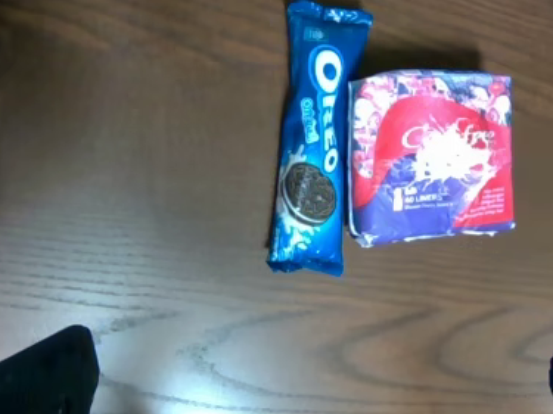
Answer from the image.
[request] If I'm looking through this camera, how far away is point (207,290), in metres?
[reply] It's 0.365 metres away.
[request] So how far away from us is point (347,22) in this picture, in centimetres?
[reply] Approximately 33.9 centimetres.
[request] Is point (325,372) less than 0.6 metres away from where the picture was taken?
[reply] Yes.
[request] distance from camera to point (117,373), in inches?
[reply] Point (117,373) sits about 14.1 inches away.
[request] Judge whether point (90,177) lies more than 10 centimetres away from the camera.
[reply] Yes.
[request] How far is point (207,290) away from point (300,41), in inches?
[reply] My estimate is 7.6 inches.
